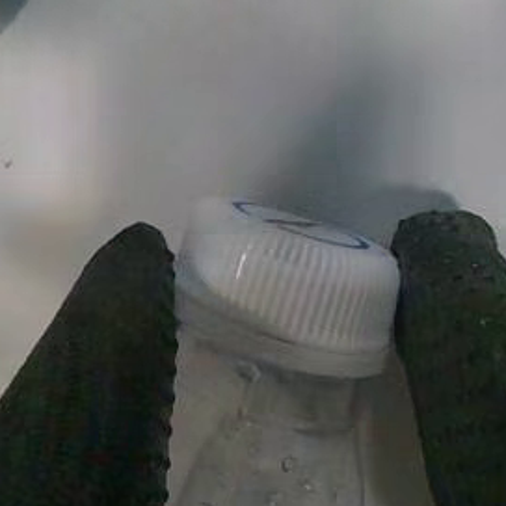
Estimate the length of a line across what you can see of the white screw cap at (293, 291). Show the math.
Real span ≈ 2.8 cm
Edges: (177, 259), (394, 320)
Apparent span = sqrt((394 - 177)^2 + (320 - 259)^2) = 225 px
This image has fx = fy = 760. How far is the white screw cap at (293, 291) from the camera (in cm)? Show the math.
Depth = focal length * real span / apparent span = 760 * 2.8 / 225 = 9.5 cm
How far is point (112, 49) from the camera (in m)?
0.120
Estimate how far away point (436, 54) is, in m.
0.100
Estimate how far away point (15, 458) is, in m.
0.063
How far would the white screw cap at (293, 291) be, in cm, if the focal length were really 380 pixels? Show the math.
Depth = focal length * real span / apparent span = 380 * 2.8 / 225 = 4.7 cm
